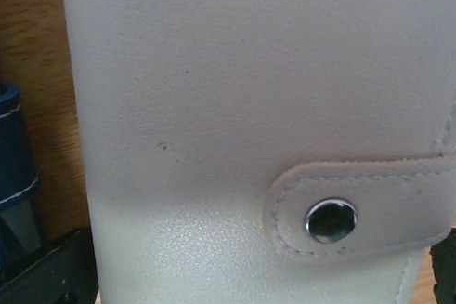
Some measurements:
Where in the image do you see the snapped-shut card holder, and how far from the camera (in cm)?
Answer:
[247, 65], 6 cm
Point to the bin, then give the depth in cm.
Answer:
I don't see any bin in this image.
